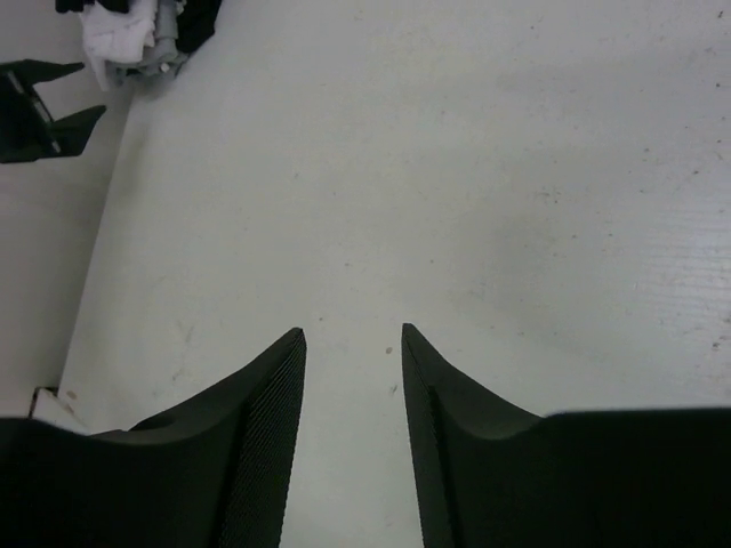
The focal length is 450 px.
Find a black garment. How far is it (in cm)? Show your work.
Position in the image: (197, 22)
Endpoints: (178, 20), (214, 29)
Apparent size = √((214 − 178)² + (29 − 20)²) = 37 px
Physical size ≈ 4.5 cm
Depth = focal length × physical size ÷ apparent size = 450 × 4.5 ÷ 37 = 54.7 cm
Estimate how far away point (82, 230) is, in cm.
68.7
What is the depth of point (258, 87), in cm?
47.0
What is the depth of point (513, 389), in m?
0.266
